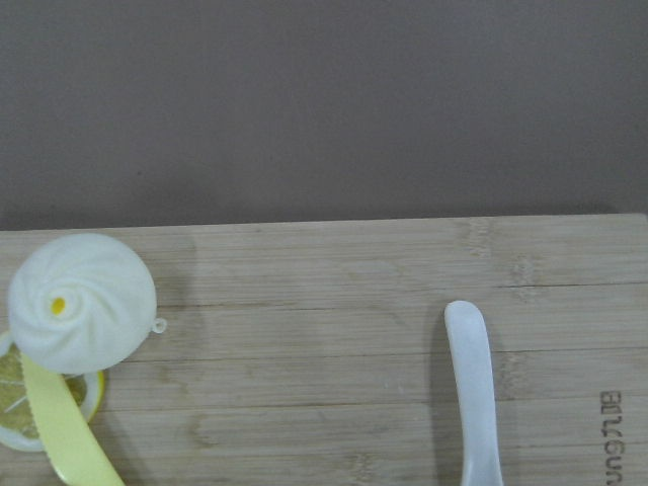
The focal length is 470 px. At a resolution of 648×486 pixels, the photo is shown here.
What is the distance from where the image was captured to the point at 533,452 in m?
0.220

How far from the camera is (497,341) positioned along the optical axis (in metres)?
0.222

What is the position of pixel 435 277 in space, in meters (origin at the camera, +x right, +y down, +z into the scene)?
(0.053, 0.015, 0.224)

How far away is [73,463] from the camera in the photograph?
0.659 feet

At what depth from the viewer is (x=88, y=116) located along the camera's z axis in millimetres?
235

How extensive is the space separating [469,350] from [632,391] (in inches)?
3.39

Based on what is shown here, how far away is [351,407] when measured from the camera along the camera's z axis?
8.63 inches

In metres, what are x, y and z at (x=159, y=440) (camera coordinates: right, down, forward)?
(-0.075, 0.089, 0.215)

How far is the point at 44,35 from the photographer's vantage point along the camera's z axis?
237 millimetres

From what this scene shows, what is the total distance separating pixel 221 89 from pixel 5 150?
11.1 cm

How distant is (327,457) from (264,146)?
0.152 m

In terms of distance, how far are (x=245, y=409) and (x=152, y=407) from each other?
0.043 meters

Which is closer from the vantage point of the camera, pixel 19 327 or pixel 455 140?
pixel 19 327

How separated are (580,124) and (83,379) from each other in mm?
269

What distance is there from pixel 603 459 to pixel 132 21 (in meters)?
0.314

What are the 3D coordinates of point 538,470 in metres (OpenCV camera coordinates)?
(0.100, 0.105, 0.219)

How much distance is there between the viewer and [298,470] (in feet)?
0.709

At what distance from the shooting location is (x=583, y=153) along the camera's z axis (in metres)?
0.238

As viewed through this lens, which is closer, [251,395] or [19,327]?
[19,327]

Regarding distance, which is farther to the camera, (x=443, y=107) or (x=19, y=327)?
(x=443, y=107)

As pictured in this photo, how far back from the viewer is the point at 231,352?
21.9 cm
